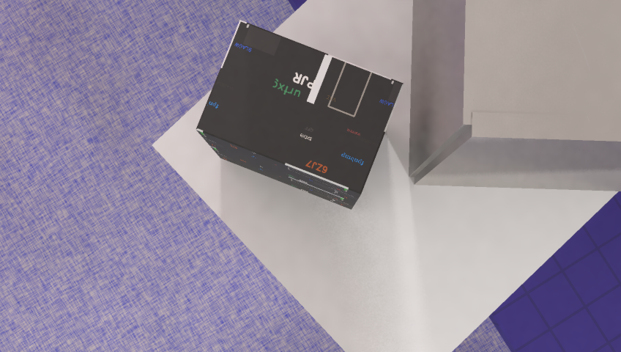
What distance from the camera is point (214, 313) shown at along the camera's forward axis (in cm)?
145.4

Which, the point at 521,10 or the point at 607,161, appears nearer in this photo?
the point at 521,10

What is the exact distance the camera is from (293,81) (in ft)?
1.878

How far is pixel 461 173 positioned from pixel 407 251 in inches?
4.16

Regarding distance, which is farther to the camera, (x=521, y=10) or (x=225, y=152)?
(x=225, y=152)

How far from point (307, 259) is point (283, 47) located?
184 mm

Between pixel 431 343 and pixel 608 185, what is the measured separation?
0.145m

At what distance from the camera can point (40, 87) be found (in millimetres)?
1477

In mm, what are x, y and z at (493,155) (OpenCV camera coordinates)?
(83, -9, 523)

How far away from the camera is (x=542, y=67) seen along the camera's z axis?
0.458 meters

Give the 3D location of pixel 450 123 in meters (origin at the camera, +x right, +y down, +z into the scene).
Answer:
(0.061, -0.023, 0.501)

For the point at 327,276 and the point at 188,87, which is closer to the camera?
the point at 327,276

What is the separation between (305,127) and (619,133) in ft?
0.559

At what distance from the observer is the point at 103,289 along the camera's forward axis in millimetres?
1457

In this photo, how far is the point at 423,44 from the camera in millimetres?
643

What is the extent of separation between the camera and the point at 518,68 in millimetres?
458

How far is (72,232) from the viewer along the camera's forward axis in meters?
1.463
